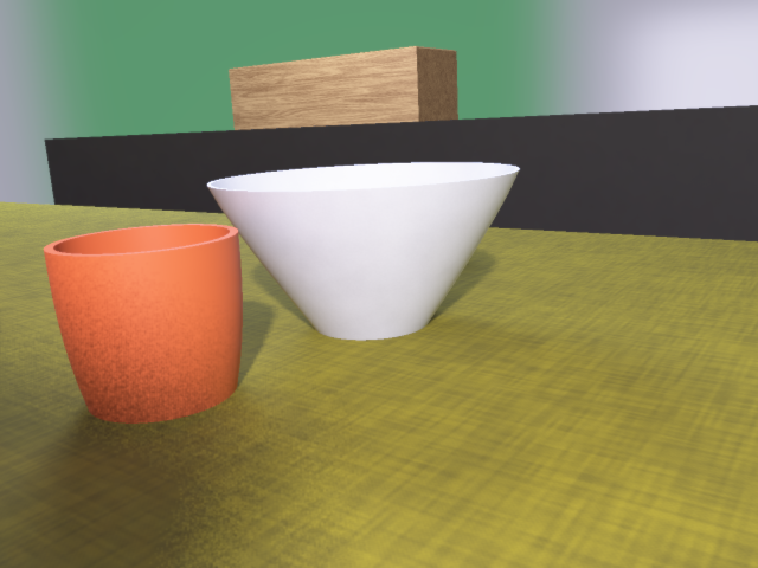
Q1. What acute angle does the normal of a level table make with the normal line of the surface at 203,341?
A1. 84 degrees

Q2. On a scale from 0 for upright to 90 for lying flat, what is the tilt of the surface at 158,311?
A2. 3 degrees

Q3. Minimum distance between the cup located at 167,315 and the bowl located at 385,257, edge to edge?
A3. 0.014 metres

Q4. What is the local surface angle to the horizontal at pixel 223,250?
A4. 90 degrees

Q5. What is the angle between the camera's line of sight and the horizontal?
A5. 13 degrees

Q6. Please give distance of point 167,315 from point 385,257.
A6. 0.102 metres

